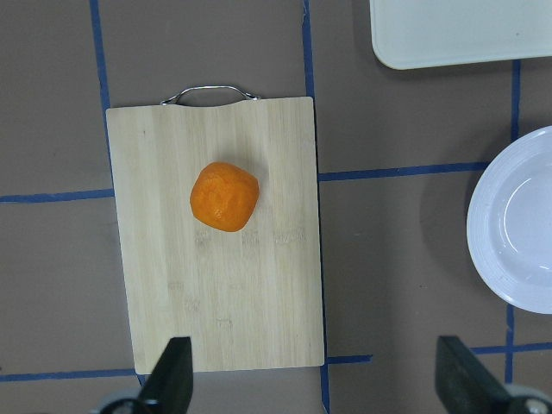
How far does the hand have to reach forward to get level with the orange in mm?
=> 253
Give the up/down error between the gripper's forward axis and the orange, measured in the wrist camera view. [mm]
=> 42 up
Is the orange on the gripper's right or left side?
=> left
